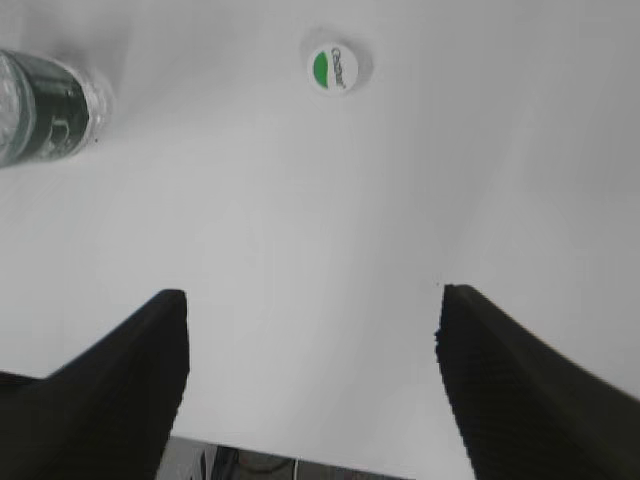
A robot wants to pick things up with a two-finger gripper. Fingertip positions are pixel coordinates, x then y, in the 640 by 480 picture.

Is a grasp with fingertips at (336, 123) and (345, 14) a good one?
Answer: Yes

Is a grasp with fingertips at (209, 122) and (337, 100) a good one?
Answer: No

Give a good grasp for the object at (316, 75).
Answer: [[289, 59], [374, 79]]

